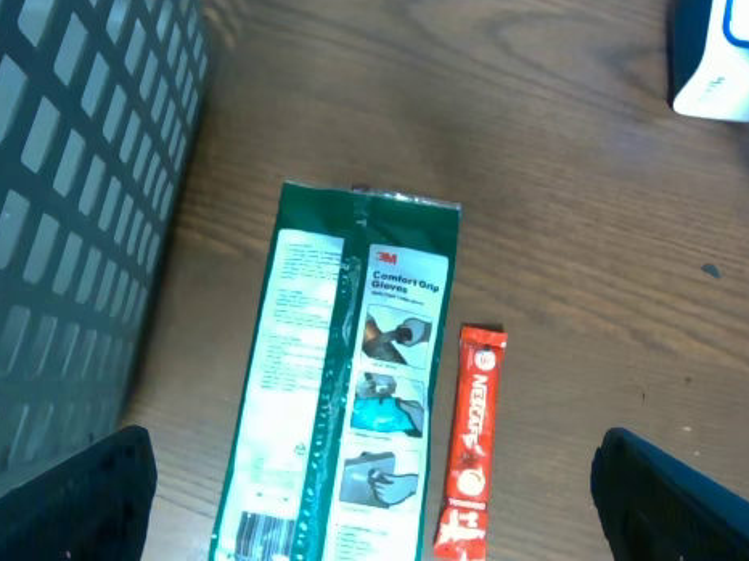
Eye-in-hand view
If the robot finishes with the long green glove package and moves on to the small orange-edged packet at column 460, row 528, is its sideways motion in the image to the left or right?
A. right
B. left

A

If a pointer landed on the long green glove package when it was meant for the small orange-edged packet at column 460, row 528, which direction would correct it, left or right?
A. right
B. left

A

